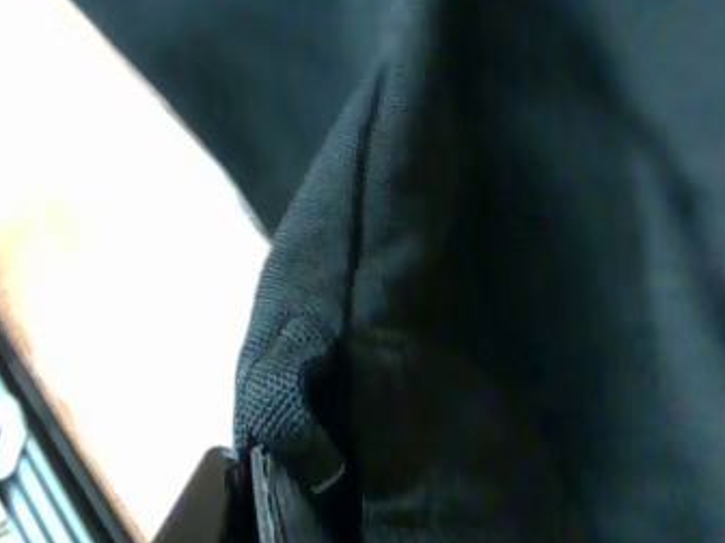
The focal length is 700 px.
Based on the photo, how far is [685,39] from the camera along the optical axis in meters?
0.163

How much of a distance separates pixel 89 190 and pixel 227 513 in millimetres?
261

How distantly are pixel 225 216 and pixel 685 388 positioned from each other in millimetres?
152

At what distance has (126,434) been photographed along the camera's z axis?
0.300 m

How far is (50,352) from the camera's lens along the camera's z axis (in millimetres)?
335

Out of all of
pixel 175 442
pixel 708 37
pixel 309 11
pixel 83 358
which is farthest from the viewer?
pixel 83 358

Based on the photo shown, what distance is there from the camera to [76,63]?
0.977 ft

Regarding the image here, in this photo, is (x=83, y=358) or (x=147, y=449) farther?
(x=83, y=358)

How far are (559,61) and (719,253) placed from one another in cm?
5.6

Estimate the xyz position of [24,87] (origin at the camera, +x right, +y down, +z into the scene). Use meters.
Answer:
(-0.171, -0.093, 0.327)

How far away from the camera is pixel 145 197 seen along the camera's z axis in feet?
0.907

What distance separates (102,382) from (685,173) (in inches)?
9.73

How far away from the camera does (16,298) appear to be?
351mm

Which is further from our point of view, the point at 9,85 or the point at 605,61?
the point at 9,85

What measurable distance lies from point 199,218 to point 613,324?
14.9 centimetres

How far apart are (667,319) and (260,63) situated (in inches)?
5.50

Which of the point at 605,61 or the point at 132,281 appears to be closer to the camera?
the point at 605,61

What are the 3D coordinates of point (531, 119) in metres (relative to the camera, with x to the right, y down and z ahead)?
(0.041, -0.038, 0.181)

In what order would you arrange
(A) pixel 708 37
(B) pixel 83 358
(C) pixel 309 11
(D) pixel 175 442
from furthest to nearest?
(B) pixel 83 358 > (D) pixel 175 442 > (C) pixel 309 11 > (A) pixel 708 37

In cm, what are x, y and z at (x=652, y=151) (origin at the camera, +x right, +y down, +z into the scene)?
(6.5, -2.8, 17.0)

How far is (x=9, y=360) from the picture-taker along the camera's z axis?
353 millimetres

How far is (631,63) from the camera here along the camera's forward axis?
0.558ft

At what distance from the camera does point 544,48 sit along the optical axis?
0.178m
